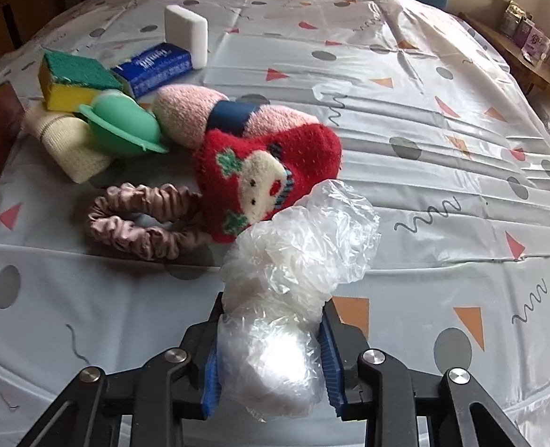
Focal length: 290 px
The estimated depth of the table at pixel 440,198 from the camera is 201 millimeters.
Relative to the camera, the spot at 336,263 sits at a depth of 107 millimeters.
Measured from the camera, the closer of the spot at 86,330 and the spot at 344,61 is the spot at 86,330.
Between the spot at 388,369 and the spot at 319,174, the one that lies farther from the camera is the spot at 319,174.
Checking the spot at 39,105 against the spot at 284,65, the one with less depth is the spot at 39,105.
